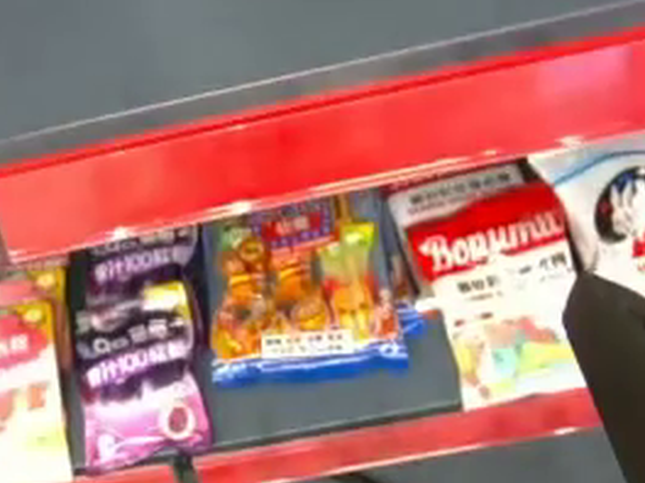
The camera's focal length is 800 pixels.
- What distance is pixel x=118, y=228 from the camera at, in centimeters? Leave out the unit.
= 30.6
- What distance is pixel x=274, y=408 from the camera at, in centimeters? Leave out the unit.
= 64.6
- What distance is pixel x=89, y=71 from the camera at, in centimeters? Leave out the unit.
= 30.7
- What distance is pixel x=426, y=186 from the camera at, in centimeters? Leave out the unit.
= 73.0
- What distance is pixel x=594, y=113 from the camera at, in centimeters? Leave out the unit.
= 30.9
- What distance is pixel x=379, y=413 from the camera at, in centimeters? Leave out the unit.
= 64.3
